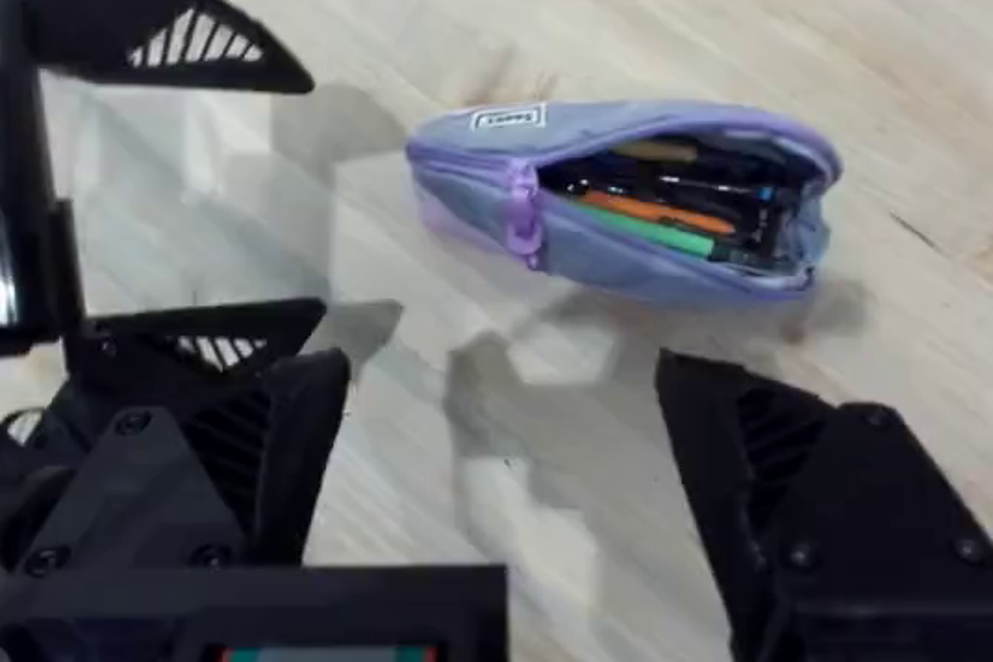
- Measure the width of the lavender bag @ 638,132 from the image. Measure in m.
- 0.086 m
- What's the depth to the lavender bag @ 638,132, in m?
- 0.294 m
